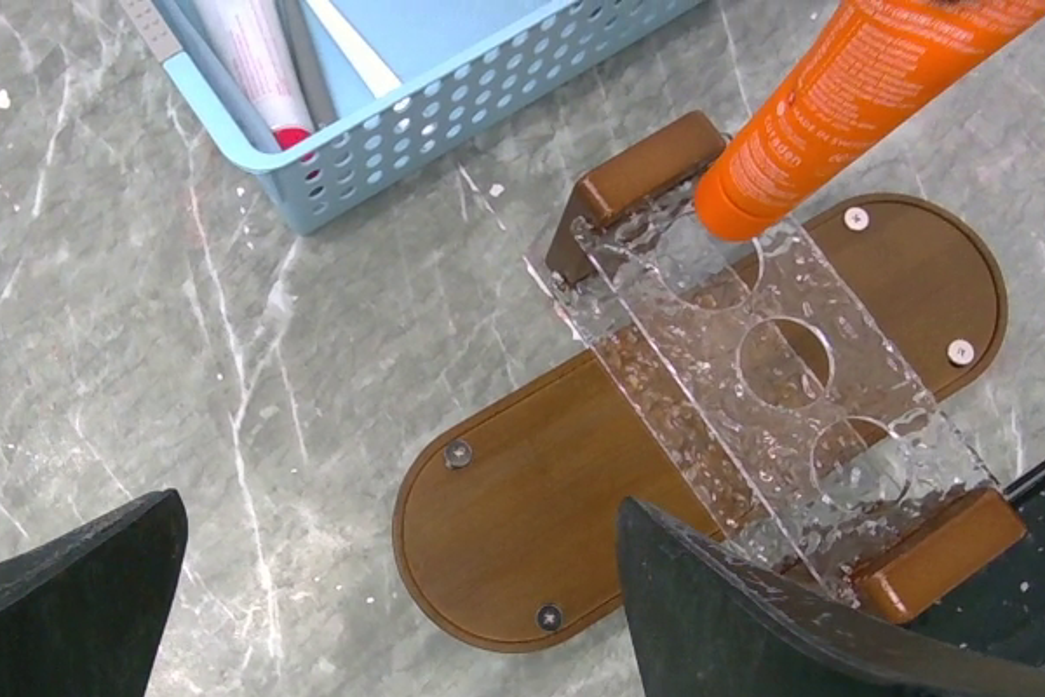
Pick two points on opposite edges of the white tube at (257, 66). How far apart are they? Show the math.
True size ≈ 2.9 cm
Edge pixels: (234, 77), (288, 54)
Size in the image = √((288 - 234)² + (77 - 54)²) = 59 px
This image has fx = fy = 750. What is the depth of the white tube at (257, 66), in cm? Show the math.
Depth = focal length · true size / size in the image = 750 · 2.9 / 59 = 36.9 cm
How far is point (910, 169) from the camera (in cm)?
38.4
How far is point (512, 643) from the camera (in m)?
0.31
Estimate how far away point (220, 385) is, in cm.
35.6
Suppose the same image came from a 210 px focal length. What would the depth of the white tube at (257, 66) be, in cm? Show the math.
Depth = focal length · true size / size in the image = 210 · 2.9 / 59 = 10.3 cm
